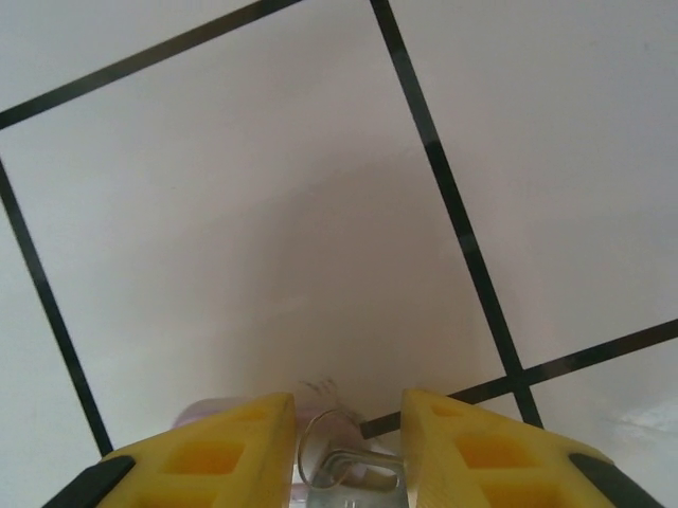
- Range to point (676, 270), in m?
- 0.092 m.
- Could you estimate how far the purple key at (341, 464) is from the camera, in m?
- 0.094 m.
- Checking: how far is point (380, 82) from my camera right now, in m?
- 0.094 m.
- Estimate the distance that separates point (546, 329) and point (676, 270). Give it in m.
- 0.031 m.
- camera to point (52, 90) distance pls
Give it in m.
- 0.100 m.
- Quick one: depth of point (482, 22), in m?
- 0.092 m.
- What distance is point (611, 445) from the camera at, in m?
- 0.095 m.
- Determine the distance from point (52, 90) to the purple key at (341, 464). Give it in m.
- 0.112 m.
